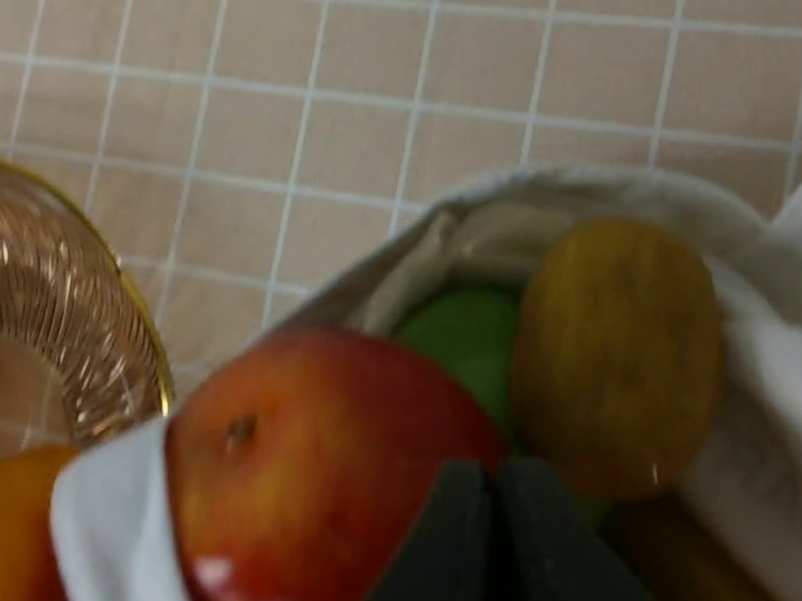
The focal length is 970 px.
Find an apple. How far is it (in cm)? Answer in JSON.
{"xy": [317, 431], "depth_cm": 18.2}
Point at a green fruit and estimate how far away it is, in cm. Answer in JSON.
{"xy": [460, 327], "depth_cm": 25.7}
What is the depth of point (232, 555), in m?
0.17
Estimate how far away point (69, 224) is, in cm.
39.1
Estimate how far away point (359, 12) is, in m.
0.40
